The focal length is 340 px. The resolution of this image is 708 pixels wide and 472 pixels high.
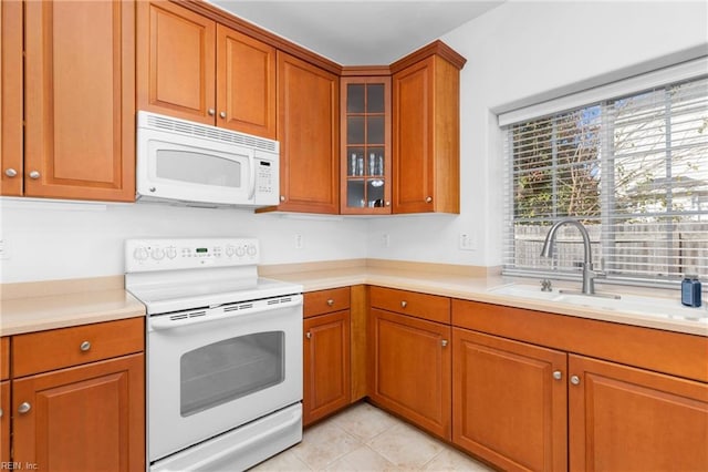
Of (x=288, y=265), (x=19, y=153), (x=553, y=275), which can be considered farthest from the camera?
(x=288, y=265)

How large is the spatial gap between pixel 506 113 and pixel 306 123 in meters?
1.29

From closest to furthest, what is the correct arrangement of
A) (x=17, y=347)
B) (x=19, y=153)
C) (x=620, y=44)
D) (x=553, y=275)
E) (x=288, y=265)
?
(x=17, y=347)
(x=19, y=153)
(x=620, y=44)
(x=553, y=275)
(x=288, y=265)

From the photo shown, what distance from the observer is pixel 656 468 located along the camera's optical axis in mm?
1187

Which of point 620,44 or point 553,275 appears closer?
point 620,44

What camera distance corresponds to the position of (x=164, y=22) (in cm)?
168

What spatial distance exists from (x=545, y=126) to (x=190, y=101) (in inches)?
80.4

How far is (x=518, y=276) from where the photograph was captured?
7.12ft

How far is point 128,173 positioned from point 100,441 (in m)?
1.09

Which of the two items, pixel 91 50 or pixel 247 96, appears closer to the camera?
pixel 91 50

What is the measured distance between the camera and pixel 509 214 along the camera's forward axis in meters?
2.27

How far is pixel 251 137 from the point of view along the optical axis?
194 centimetres

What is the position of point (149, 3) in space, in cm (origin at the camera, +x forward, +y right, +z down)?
(163, -97, -110)

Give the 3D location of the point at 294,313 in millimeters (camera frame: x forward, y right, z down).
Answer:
(1826, -314, 408)

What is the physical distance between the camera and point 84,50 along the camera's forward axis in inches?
58.0

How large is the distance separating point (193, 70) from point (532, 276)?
2247 mm

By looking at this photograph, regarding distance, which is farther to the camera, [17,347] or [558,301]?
[558,301]

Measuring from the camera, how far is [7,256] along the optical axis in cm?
152

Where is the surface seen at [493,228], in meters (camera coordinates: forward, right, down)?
(2.23, 0.91, -0.05)

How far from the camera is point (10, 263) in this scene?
5.00 feet

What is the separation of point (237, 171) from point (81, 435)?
4.26 feet

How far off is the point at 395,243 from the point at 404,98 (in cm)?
107

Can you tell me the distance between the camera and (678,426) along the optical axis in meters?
1.14
